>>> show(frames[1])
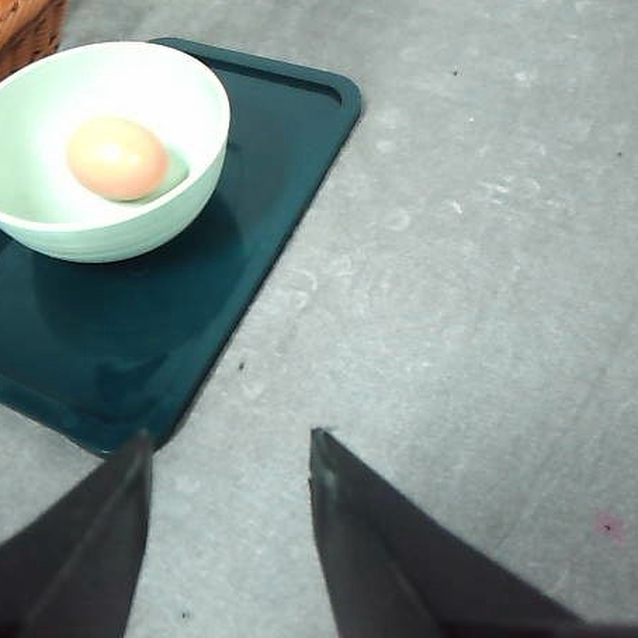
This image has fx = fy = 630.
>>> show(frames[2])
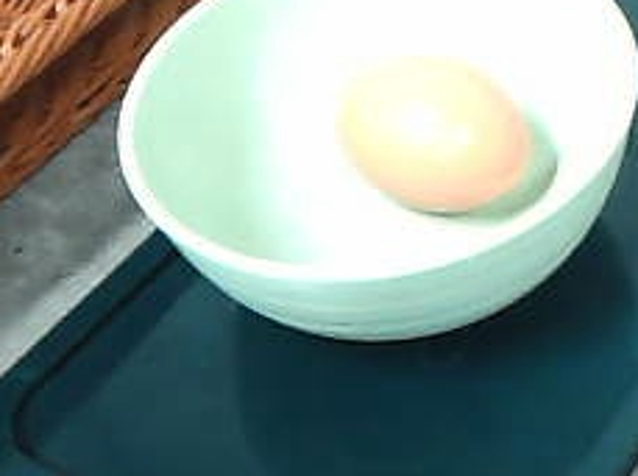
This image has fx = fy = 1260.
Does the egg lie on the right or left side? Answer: right
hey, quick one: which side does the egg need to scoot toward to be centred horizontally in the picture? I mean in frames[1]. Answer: right
